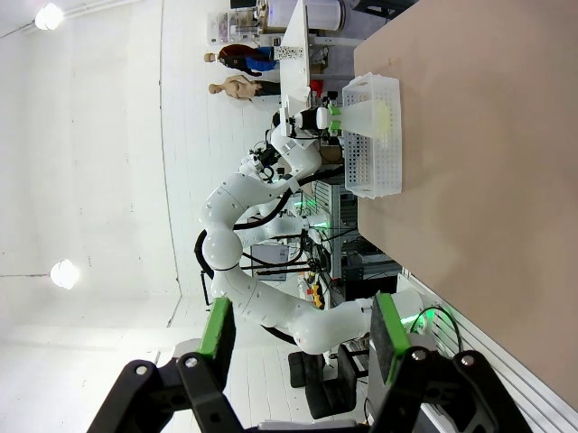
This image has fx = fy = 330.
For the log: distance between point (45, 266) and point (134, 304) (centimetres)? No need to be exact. approx 169 centimetres
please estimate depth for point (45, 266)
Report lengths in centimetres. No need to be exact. 421 centimetres, roughly.
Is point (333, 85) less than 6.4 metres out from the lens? Yes.
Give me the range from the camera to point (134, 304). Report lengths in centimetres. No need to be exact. Roughly 445 centimetres from the viewpoint.
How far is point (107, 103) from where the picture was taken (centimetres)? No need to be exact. Roughly 392 centimetres.
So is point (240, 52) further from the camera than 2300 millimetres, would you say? Yes.
